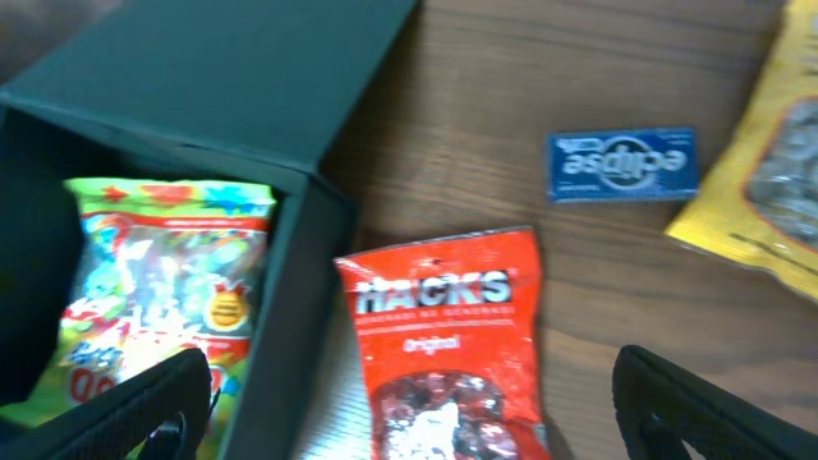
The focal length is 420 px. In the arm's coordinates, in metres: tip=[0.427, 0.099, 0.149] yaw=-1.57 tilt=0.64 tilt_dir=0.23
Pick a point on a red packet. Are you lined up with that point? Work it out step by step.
Red packet: pixel (440, 345)
Spot straight below the gripper: (446, 341)
Gap right in the image ≈ -0.003 m
Gap up in the image ≈ -0.002 m
Image right, in the arm's axes = (cos(yaw), sin(yaw)) = (cos(-1.57), sin(-1.57)) = (0.001, -1.000)
Image up, in the arm's axes = (-sin(yaw), cos(yaw)) = (1.000, 0.001)
Move = gap right × image right + gap up × image up = -0.003 × (0.001, -1.000) + (-0.002) × (1.000, 0.001) = (-0.002, 0.003) m
Goal = tip + move = (0.427, 0.099) + (-0.002, 0.003) = (0.425, 0.102) m
Length of the move = √((-0.002)² + 0.003²) = 0.004 m
Lined up (within 0.02 m)? 0.004 < 0.02, so yes
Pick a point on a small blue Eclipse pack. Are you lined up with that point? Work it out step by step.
Small blue Eclipse pack: pixel (624, 162)
Spot straight below the gripper: (446, 341)
Gap right in the image ≈ 0.098 m
Gap up in the image ≈ 0.095 m
Image right, in the arm's axes = (cos(yaw), sin(yaw)) = (cos(-1.57), sin(-1.57)) = (0.001, -1.000)
Image up, in the arm's axes = (-sin(yaw), cos(yaw)) = (1.000, 0.001)
Move = gap right × image right + gap up × image up = 0.098 × (0.001, -1.000) + 0.095 × (1.000, 0.001) = (0.095, -0.098) m
Goal = tip + move = (0.427, 0.099) + (0.095, -0.098) = (0.522, 0.001) m
Length of the move = √(0.095² + (-0.098)²) = 0.136 m
Lined up (within 0.02 m)? 0.136 ≥ 0.02, so no
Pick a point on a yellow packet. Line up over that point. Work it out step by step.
Yellow packet: pixel (767, 166)
Spot straight below the gripper: (446, 341)
Gap right in the image ≈ 0.166 m
Gap up in the image ≈ 0.089 m
Image right, in the arm's axes = (cos(yaw), sin(yaw)) = (cos(-1.57), sin(-1.57)) = (0.001, -1.000)
Image up, in the arm's axes = (-sin(yaw), cos(yaw)) = (1.000, 0.001)
Move = gap right × image right + gap up × image up = 0.166 × (0.001, -1.000) + 0.089 × (1.000, 0.001) = (0.089, -0.166) m
Goal = tip + move = (0.427, 0.099) + (0.089, -0.166) = (0.516, -0.067) m
Length of the move = √(0.089² + (-0.166)²) = 0.188 m
Already lined up (within 0.02 m)? 0.188 ≥ 0.02, so no
